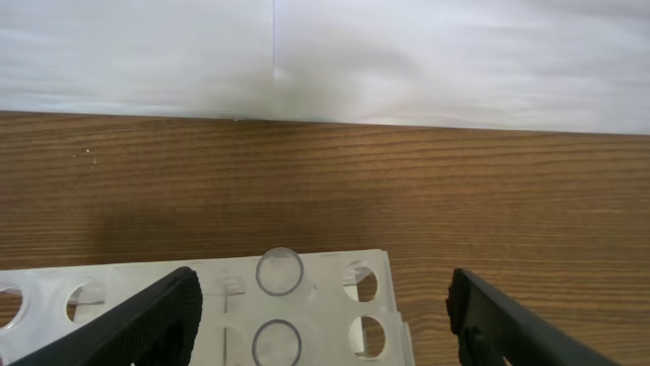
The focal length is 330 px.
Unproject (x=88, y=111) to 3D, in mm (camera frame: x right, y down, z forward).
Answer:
(-199, -63, 280)

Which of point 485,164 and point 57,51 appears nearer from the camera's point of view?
point 57,51

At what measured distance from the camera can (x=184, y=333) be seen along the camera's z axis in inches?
3.49

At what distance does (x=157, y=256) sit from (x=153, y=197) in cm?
4.7

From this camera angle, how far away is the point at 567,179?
31.4 cm

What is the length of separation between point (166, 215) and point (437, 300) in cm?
21.3

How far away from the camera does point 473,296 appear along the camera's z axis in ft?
0.269

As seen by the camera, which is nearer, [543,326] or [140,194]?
[543,326]

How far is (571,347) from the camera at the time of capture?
2.23 inches

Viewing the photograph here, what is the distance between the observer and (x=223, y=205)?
25.9 centimetres

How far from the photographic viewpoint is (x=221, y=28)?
0.223 metres

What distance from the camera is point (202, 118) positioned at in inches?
11.52

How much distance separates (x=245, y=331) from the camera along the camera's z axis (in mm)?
142

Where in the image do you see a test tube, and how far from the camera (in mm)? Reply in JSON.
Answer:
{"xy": [278, 272], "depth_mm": 151}

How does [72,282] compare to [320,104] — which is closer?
[72,282]

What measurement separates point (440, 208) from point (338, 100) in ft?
0.418

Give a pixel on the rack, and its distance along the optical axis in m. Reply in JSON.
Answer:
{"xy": [320, 310], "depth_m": 0.148}

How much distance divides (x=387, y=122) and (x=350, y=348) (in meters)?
0.219

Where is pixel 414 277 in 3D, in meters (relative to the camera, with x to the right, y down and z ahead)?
(0.070, 0.069, 0.253)
